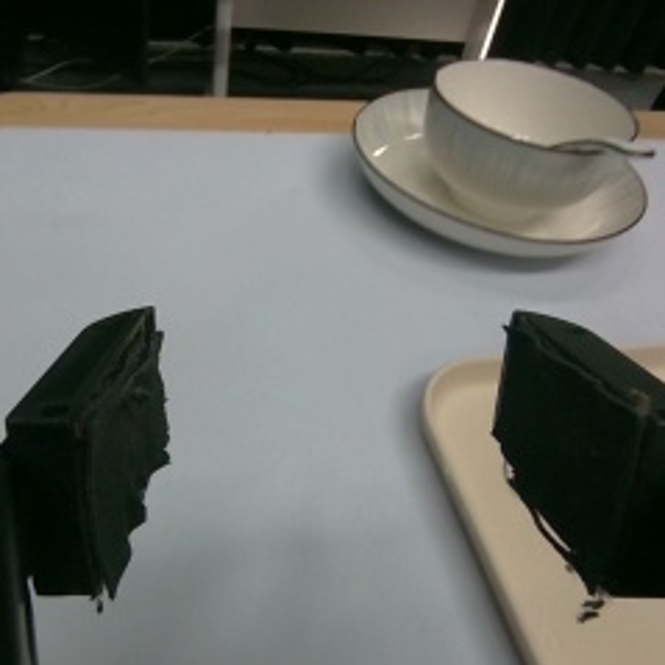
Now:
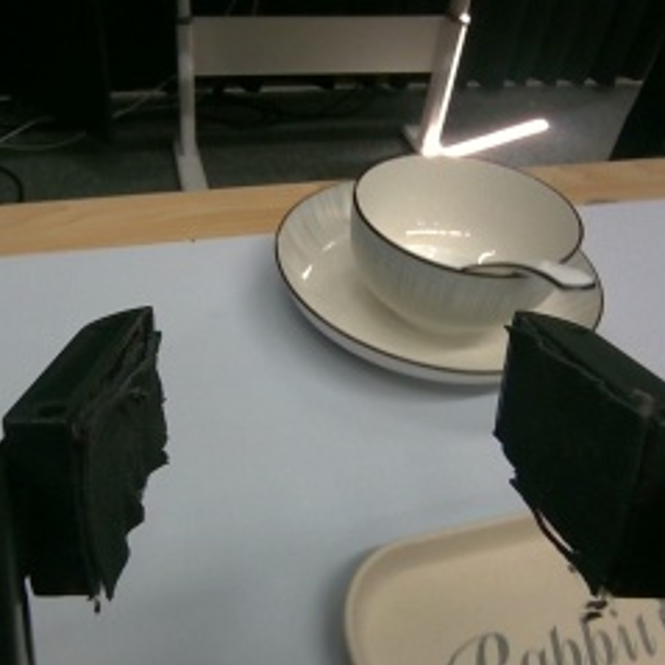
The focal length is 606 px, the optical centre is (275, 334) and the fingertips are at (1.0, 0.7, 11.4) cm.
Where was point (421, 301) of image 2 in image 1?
[488, 181]
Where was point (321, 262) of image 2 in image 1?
[393, 152]
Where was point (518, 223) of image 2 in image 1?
[579, 125]
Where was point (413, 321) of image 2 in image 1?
[475, 204]
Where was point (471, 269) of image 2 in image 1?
[543, 144]
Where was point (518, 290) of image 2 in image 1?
[583, 167]
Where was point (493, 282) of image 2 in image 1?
[562, 158]
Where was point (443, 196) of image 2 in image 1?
[515, 94]
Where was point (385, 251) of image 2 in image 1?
[462, 132]
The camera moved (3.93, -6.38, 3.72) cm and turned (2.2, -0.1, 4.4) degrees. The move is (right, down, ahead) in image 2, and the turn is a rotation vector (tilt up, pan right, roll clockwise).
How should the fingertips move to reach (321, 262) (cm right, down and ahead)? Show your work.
Match in image 1: (393, 152)
Lens distortion: small
With the camera's turn undone = (393, 152) rotated by (-2.2, 0.1, -4.4) degrees = (380, 169)
Shift in y = 169 - 262 = -93 px
Pixels from centre = 169 - 334 = -165 px
Depth = (focal length * move down - pixels from centre * move ahead) / shift = (606 * (-6.38) - (-165) * 3.72) / (-93) = (-3866.28 - (-613.8)) / (-93) = -3252.48 / (-93) = 35.0 cm
Right of the camera = (x - centre x) * depth / focal length = (321 - 275) * 35.0 / 606 = 2.7 cm
Down from the camera = (y - centre y) * depth / focal length = (262 - 334) * 35.0 / 606 = -4.2 cm
From the fingertips = (right, down, depth) - fingertips = (2.7, -4.2, 35.0) - (1.0, 0.7, 11.4) = (1.7, -4.9, 23.6) cm
Would the fingertips close on that exact spot? no
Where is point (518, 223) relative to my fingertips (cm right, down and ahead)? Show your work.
Match in image 1: (579, 125)
Lens distortion: small
With the camera's turn undone = (579, 125) rotated by (-2.2, 0.1, -4.4) degrees = (560, 128)
Shift in y = 128 - 223 = -95 px
Pixels from centre = 128 - 334 = -206 px
Depth = (focal length * move down - pixels from centre * move ahead) / shift = (606 * (-6.38) - (-206) * 3.72) / (-95) = (-3866.28 - (-766.32)) / (-95) = -3099.96 / (-95) = 32.6 cm
Right of the camera = (x - centre x) * depth / focal length = (518 - 275) * 32.6 / 606 = 13.1 cm
Down from the camera = (y - centre y) * depth / focal length = (223 - 334) * 32.6 / 606 = -6.0 cm
From the fingertips = (right, down, depth) - fingertips = (13.1, -6.0, 32.6) - (1.0, 0.7, 11.4) = (12.1, -6.7, 21.2) cm
Would the fingertips close on that exact spot? no
